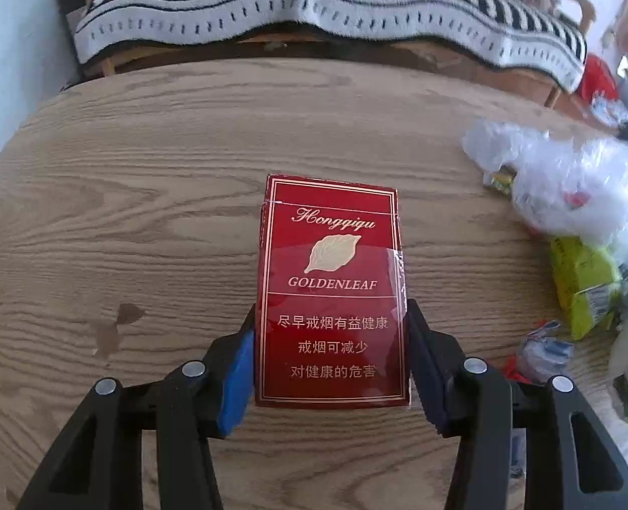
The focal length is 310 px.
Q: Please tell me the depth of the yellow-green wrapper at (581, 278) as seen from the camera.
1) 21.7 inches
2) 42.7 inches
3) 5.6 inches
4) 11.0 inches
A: 3
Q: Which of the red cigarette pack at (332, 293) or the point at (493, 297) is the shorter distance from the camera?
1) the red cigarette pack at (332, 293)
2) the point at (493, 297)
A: 1
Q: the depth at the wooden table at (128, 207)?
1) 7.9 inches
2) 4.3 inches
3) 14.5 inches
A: 1
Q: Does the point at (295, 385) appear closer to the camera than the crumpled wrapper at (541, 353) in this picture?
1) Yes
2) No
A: 1
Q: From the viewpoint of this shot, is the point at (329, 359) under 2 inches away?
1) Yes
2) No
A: 2
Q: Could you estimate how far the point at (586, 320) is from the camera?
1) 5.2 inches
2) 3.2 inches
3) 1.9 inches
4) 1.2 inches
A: 1
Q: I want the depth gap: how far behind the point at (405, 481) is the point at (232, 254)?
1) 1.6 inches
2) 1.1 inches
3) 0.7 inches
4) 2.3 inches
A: 4
